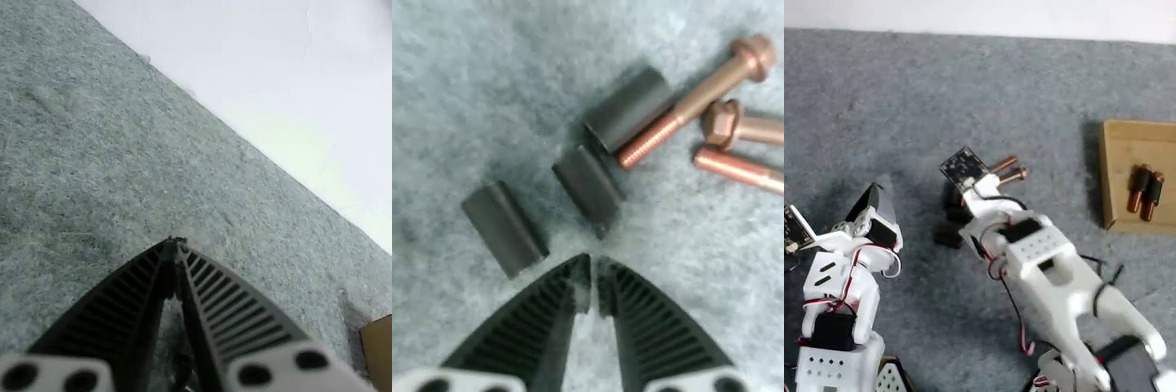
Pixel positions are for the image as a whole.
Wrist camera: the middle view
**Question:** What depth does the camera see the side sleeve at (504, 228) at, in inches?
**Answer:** around 5.4 in

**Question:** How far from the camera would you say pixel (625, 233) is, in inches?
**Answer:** around 5.9 in

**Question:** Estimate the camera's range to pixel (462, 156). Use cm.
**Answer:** around 15.1 cm

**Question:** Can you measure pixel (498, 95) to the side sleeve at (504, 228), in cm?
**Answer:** around 5.5 cm

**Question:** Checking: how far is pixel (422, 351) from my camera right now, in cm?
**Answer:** around 14.7 cm

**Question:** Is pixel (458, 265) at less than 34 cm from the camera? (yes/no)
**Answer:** yes

